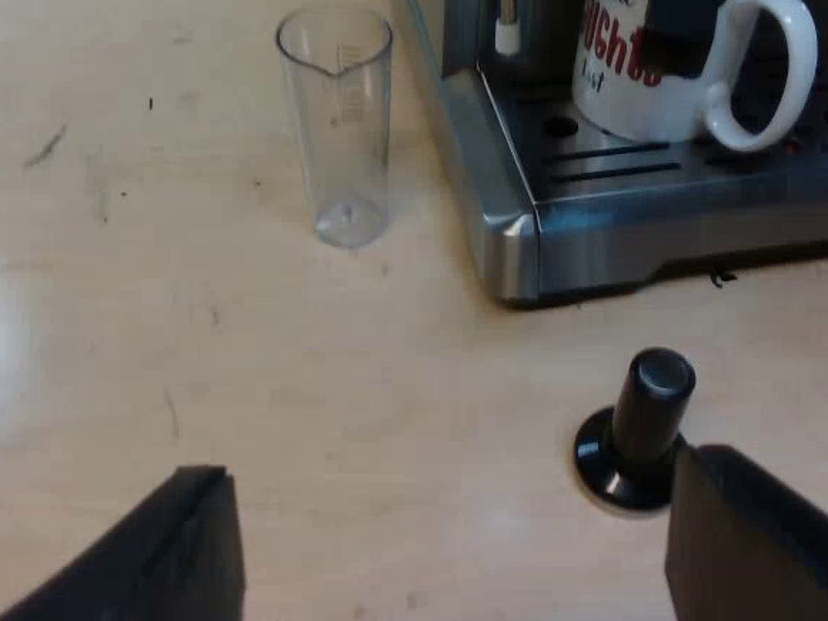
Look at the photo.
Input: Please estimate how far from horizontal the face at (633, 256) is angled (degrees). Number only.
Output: 84
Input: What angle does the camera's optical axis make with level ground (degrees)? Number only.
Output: 49
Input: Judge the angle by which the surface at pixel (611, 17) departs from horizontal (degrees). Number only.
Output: 90
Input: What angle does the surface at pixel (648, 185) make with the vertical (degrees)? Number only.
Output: 86
